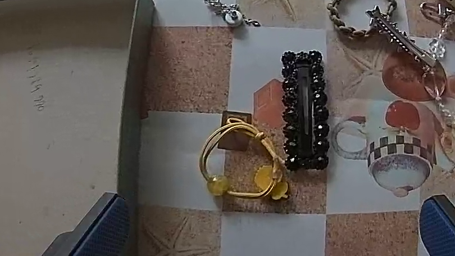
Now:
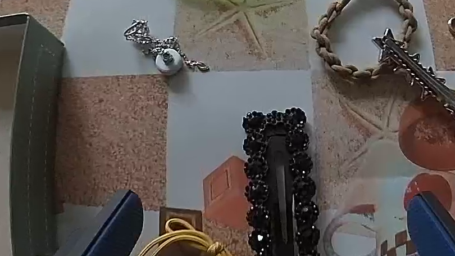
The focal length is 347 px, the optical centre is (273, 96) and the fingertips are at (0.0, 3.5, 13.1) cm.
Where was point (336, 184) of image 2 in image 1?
[340, 101]
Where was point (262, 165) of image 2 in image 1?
[293, 82]
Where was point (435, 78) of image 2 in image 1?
[407, 39]
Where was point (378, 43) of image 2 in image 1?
[369, 14]
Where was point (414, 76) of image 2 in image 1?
[392, 36]
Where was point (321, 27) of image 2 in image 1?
[333, 2]
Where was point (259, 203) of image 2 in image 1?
[291, 105]
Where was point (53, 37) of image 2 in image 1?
out of view
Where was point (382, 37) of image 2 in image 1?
[372, 10]
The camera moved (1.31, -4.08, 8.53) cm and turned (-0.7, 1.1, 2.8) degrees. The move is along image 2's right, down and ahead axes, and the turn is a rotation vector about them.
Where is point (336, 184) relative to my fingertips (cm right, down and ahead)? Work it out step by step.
Same point in image 1: (340, 101)
Lens distortion: small
With the camera's turn undone = (340, 101) rotated by (0.7, -1.1, -2.8) degrees = (333, 94)
Shift in y = 94 - 184 = -90 px
Pixels from centre = 94 - 96 = -2 px
Depth = (focal length * move down - pixels from centre * move ahead) / shift = (347 * (-4.08) - (-2) * 8.53) / (-90) = (-1415.76 - (-17.06)) / (-90) = -1398.7 / (-90) = 15.5 cm
Right of the camera: about 2.9 cm
Down from the camera: about 4.1 cm
From the fingertips = (right, down, depth) - fingertips = (2.9, 4.1, 15.5) - (0.0, 3.5, 13.1) = (2.9, 0.6, 2.4) cm
Would the fingertips close on that exact spot? no
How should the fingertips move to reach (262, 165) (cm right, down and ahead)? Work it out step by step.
Same point in image 1: (293, 82)
Lens distortion: small
With the camera's turn undone = (293, 82) rotated by (0.7, -1.1, -2.8) degrees = (286, 77)
Shift in y = 77 - 165 = -88 px
Pixels from centre = 77 - 96 = -19 px
Depth = (focal length * move down - pixels from centre * move ahead) / shift = (347 * (-4.08) - (-19) * 8.53) / (-88) = (-1415.76 - (-162.07)) / (-88) = -1253.69 / (-88) = 14.2 cm
Right of the camera = (x - centre x) * depth / focal length = (262 - 273) * 14.2 / 347 = -0.5 cm
Down from the camera = (y - centre y) * depth / focal length = (165 - 96) * 14.2 / 347 = 2.8 cm
From the fingertips = (right, down, depth) - fingertips = (-0.5, 2.8, 14.2) - (0.0, 3.5, 13.1) = (-0.5, -0.7, 1.1) cm
Would the fingertips close on that exact spot? maybe
